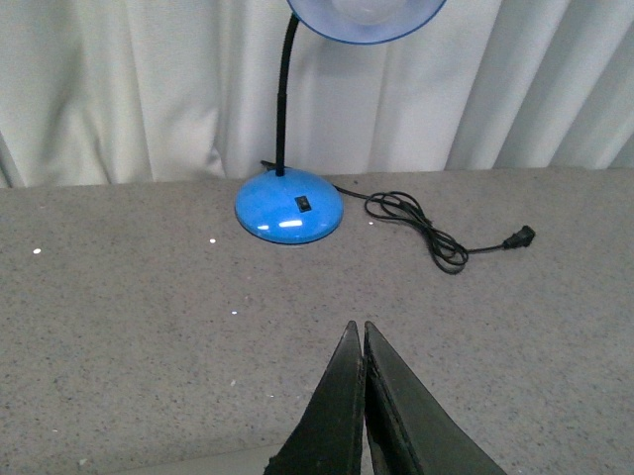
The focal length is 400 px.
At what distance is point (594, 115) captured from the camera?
0.62 metres

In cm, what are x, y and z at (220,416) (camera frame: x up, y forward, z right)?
(-14.2, 32.0, -7.9)

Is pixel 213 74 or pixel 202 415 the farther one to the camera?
pixel 213 74

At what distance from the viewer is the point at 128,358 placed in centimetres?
34.8

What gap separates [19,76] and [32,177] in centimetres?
13.4

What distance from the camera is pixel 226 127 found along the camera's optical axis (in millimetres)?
516

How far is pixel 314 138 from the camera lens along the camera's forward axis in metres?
0.54

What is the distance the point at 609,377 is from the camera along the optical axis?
14.81 inches

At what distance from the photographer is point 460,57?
0.50 m

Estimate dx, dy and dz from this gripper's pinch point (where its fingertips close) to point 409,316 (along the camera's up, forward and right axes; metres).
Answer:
(-0.054, 0.310, 0.088)

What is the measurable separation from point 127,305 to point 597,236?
59.5 centimetres

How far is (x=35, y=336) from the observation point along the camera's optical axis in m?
0.36

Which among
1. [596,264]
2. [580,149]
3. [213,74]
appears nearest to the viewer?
[213,74]

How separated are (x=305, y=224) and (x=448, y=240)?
0.568 feet

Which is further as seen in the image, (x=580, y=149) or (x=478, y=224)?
(x=580, y=149)

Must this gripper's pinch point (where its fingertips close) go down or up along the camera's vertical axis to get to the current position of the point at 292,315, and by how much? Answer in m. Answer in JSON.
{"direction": "down", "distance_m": 0.051}

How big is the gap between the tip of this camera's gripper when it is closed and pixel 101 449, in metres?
0.29

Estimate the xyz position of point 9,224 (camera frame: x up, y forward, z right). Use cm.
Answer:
(2.2, 45.6, -36.0)

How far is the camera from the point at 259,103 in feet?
1.62

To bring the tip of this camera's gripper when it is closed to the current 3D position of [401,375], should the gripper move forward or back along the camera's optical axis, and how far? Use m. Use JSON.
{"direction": "back", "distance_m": 0.022}

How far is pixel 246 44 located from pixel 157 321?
0.32 metres

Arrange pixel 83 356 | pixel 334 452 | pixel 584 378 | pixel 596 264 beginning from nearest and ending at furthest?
pixel 334 452
pixel 83 356
pixel 584 378
pixel 596 264

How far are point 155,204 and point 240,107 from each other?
165mm

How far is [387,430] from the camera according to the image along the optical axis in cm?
7.4

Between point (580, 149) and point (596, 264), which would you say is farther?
point (580, 149)

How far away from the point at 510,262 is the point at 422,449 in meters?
0.48

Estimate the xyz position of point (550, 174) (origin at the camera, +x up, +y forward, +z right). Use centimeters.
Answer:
(11.1, 64.1, 38.1)
